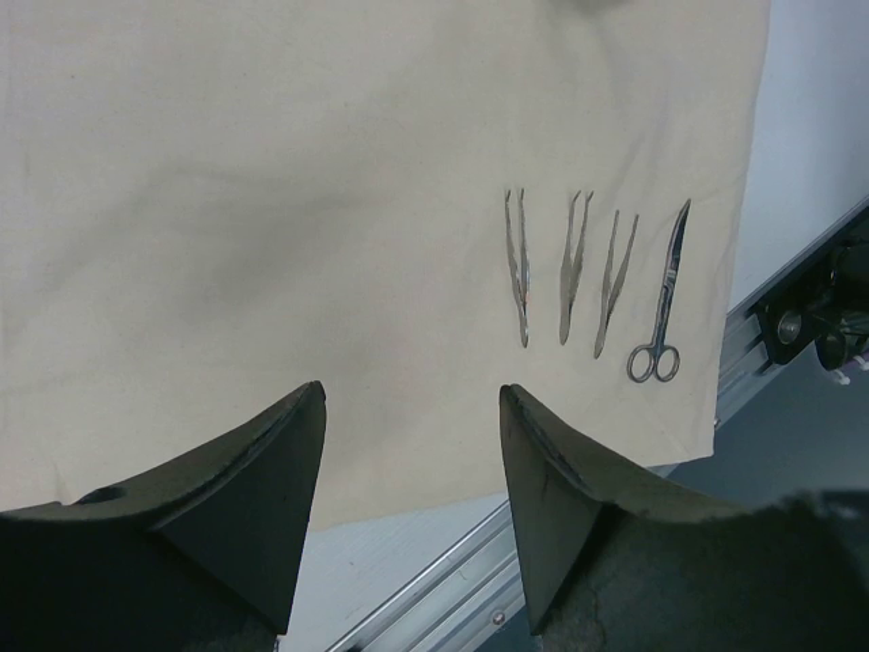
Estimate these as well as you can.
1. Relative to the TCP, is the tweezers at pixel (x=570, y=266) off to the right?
yes
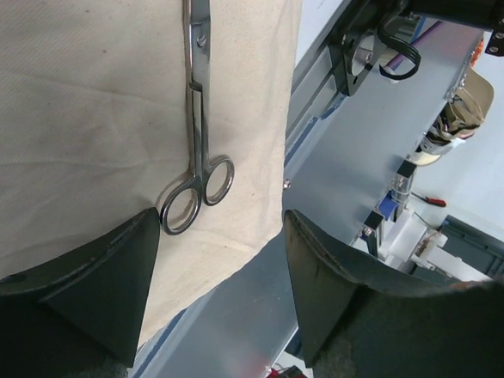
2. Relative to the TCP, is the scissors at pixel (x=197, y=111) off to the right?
no
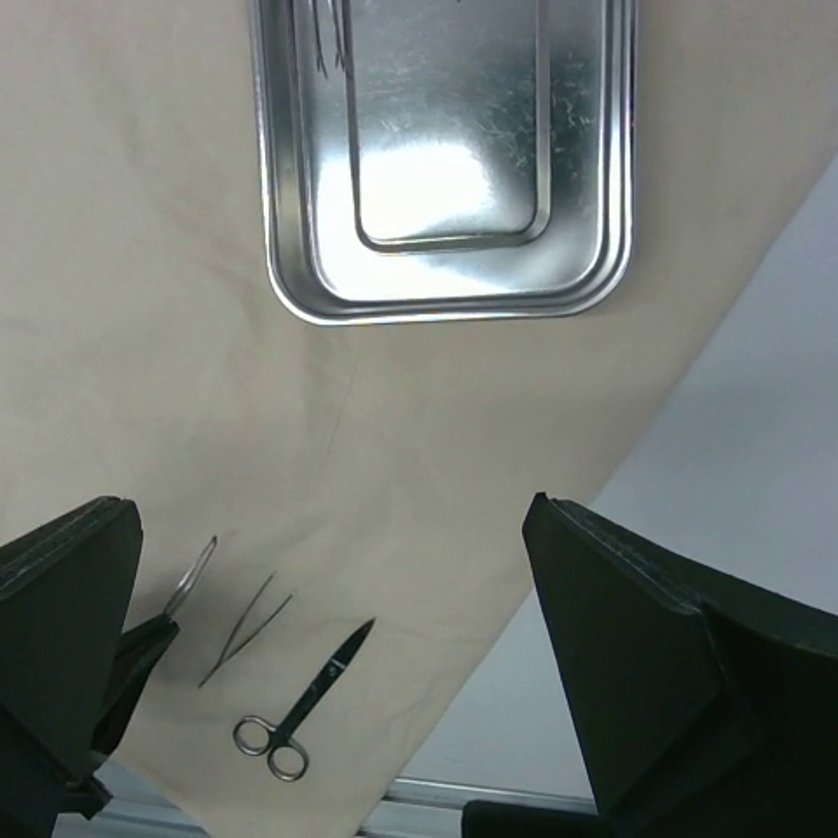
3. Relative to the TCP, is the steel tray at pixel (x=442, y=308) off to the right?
yes
